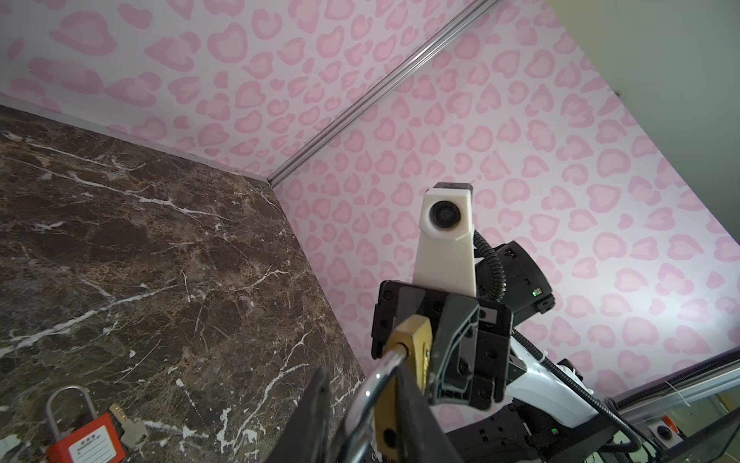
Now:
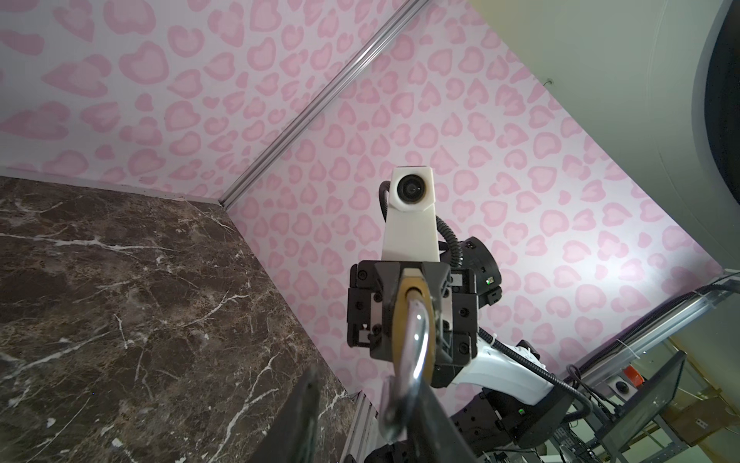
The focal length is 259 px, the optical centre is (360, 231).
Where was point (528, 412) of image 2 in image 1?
[563, 433]
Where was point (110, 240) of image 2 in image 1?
[180, 202]
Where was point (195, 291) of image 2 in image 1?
[244, 260]
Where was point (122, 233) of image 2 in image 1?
[190, 198]
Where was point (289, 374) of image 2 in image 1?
[319, 353]
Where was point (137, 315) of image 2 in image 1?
[198, 274]
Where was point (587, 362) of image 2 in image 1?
[626, 398]
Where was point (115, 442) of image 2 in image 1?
[178, 382]
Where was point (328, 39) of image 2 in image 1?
[394, 31]
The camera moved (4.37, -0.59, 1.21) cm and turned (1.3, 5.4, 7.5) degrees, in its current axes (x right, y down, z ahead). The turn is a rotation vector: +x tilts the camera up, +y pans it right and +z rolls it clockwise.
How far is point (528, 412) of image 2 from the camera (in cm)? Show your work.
Same point in image 1: (563, 433)
Lens distortion: small, but non-square pixels can throw off triangulation
Depth ≈ 38.1 cm
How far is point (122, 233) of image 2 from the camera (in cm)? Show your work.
Same point in image 1: (190, 198)
Lens distortion: small
With the camera's turn undone = (190, 198) rotated by (-1.3, -5.4, -7.5) degrees = (150, 227)
Shift in x = 150 - 122 = 28 px
Pixels from centre = 150 - 360 = -210 px
Depth = (focal length × move right - pixels from centre × move ahead) / shift = (259 × 4.37 - (-210) × 1.21) / 28 = (1131.83 - (-254.1)) / 28 = 1385.93 / 28 = 49.5 cm
